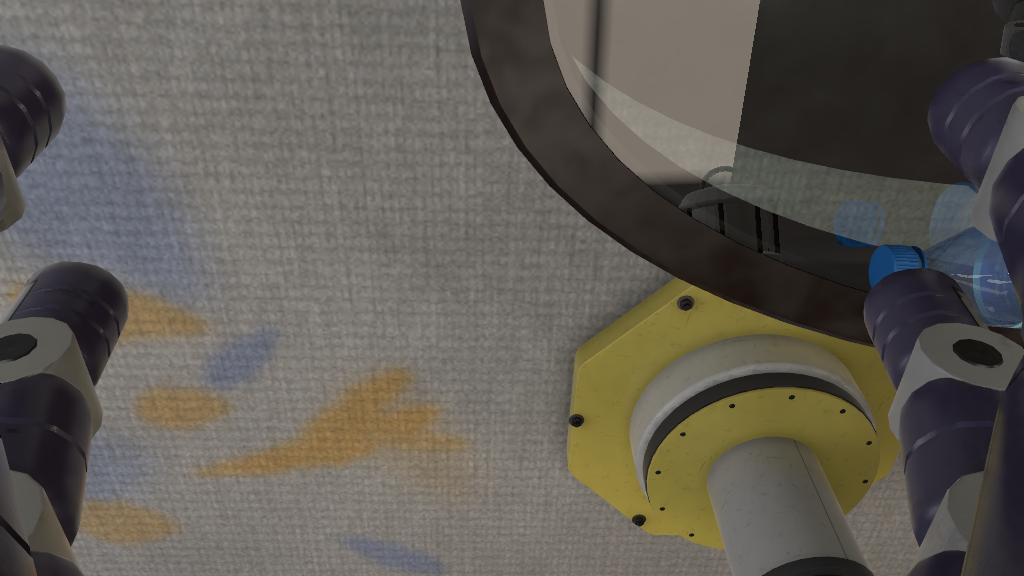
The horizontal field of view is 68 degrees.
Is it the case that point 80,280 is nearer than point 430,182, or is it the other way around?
point 80,280

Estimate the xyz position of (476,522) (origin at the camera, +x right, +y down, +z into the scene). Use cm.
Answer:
(-6.7, 44.5, 144.9)

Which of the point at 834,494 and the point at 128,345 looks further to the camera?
the point at 128,345

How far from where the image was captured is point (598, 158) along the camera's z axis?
0.480m

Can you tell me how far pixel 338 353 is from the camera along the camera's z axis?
1220mm

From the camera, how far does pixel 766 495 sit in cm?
103.4

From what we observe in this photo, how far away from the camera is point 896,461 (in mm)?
1374

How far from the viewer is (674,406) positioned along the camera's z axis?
1133 millimetres

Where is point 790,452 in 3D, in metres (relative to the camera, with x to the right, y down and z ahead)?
(0.398, 0.235, 1.090)

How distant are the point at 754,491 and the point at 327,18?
83.5cm

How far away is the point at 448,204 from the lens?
107.6 cm

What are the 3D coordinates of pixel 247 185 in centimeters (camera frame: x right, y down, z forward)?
(-36.6, -14.2, 105.6)

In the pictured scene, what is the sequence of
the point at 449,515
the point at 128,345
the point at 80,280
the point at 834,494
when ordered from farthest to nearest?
the point at 449,515, the point at 128,345, the point at 834,494, the point at 80,280

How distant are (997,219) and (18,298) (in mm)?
226

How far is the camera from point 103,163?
103.4 centimetres

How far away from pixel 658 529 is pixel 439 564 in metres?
0.442

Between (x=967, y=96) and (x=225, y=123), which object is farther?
(x=225, y=123)

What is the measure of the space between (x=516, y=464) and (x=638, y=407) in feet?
0.903

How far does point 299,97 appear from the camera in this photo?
3.241ft

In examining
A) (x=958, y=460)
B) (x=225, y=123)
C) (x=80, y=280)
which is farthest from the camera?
(x=225, y=123)

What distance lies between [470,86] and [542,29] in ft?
1.848

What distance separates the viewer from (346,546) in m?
1.482

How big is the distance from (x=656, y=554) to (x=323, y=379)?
2.463 feet
